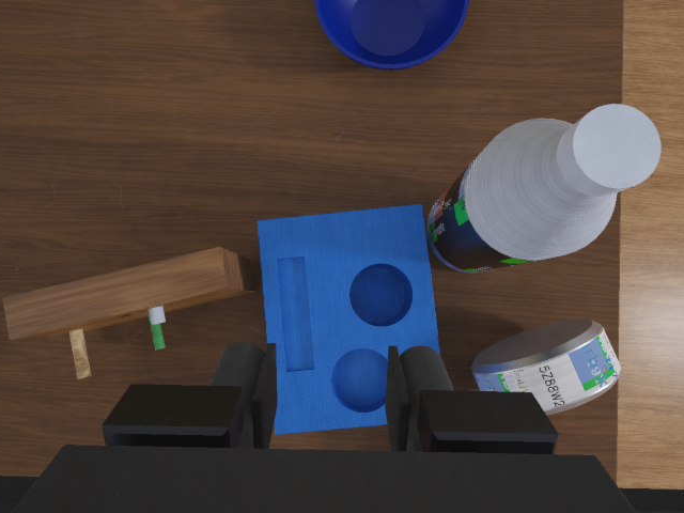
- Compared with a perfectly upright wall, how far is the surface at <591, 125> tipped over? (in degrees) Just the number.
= 90
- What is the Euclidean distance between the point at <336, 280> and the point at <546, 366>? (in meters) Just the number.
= 0.13
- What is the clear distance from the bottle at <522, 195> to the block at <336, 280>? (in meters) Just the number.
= 0.01
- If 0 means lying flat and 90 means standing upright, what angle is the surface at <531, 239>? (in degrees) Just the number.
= 63
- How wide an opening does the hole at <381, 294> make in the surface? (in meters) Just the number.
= 0.04
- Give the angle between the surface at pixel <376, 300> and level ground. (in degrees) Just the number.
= 0
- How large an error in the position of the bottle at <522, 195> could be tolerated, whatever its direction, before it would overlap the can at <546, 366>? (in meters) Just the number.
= 0.05
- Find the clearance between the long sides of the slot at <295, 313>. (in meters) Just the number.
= 0.02
